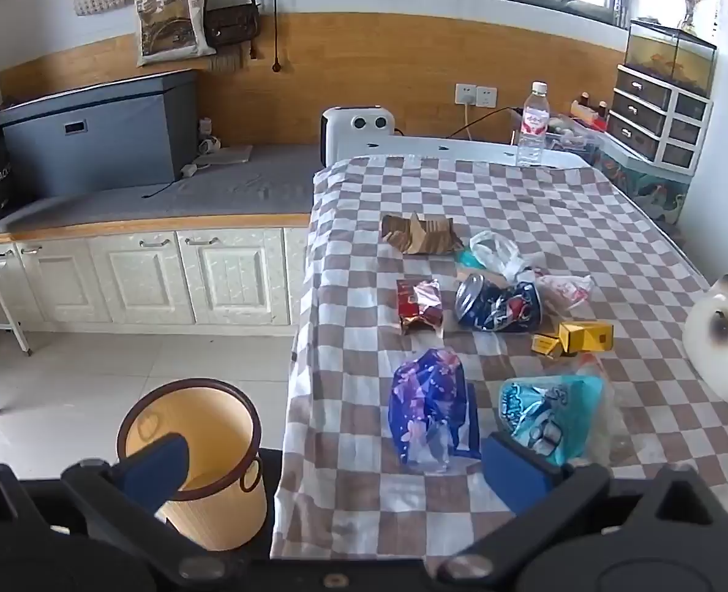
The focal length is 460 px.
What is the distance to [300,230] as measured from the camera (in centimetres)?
134.4

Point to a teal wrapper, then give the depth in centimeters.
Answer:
(550, 408), 35.5 centimeters

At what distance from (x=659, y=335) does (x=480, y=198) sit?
0.435m

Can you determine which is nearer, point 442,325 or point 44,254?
point 442,325

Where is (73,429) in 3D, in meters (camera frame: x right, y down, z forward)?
(-0.930, 0.417, 1.202)

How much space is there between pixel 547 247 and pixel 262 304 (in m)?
1.032

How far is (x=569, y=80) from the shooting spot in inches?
62.58

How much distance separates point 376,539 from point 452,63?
1.690 metres

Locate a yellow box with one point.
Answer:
[584, 337]

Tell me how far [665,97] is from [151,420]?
1631 millimetres

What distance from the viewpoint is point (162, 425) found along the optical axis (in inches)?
29.52

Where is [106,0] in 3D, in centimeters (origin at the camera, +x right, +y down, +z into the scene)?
(-97.3, -117.4, 128.6)

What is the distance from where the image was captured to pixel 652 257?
71.3cm

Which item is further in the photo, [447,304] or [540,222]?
[540,222]

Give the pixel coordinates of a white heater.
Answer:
(357, 135)

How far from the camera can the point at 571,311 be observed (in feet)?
1.871

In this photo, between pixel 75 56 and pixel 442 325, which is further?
pixel 75 56

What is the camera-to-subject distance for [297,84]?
1.599 meters

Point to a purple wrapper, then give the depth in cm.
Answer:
(428,405), 38.8 cm

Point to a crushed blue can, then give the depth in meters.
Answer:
(498, 304), 0.529 meters

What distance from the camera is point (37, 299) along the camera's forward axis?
1.454 m

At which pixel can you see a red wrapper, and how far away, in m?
(420, 305), 0.519 m

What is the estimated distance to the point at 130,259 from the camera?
137.8 centimetres
